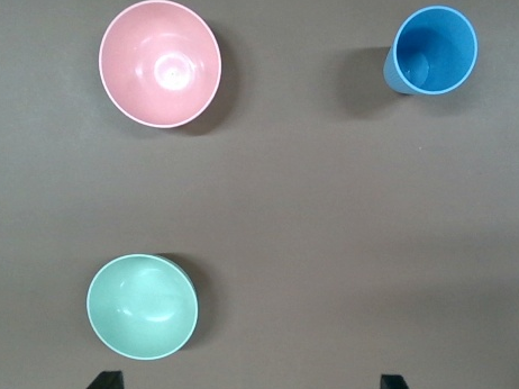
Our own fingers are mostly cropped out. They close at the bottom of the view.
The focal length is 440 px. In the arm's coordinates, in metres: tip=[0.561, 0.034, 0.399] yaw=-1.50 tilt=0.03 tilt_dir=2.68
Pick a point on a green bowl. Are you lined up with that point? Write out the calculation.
Green bowl: pixel (140, 296)
Where the gripper would land: (278, 227)
Error right in the picture ≈ -0.181 m
Error up in the picture ≈ -0.088 m
Picture right, in the arm's axes = (cos(yaw), sin(yaw)) = (cos(-1.50), sin(-1.50)) = (0.071, -0.997)
Picture up, in the arm's axes = (-sin(yaw), cos(yaw)) = (0.997, 0.071)
Move = error right × picture right + error up × picture up = -0.181 × (0.071, -0.997) + (-0.088) × (0.997, 0.071) = (-0.101, 0.174) m
Goal = tip + move = (0.561, 0.034) + (-0.101, 0.174) = (0.460, 0.208) m
Distance to move = √((-0.101)² + 0.174²) = 0.201 m
Lined up (within 0.02 m)? 0.201 ≥ 0.02, so no
